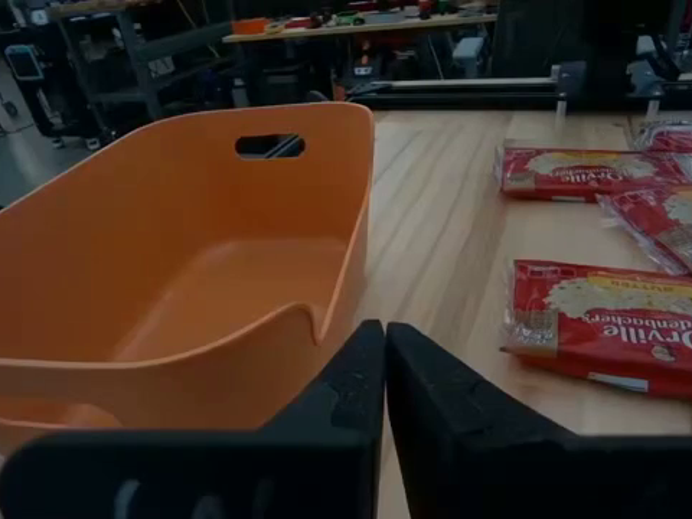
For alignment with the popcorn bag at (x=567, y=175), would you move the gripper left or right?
right
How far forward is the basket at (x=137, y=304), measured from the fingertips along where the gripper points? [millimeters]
212 mm
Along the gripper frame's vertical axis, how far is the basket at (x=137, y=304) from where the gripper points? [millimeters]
down: 89 mm
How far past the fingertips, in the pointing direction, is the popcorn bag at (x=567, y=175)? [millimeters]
349 mm
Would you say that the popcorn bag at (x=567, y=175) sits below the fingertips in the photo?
no
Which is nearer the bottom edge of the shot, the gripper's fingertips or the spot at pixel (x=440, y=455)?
the spot at pixel (x=440, y=455)
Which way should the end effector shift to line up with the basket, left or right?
left
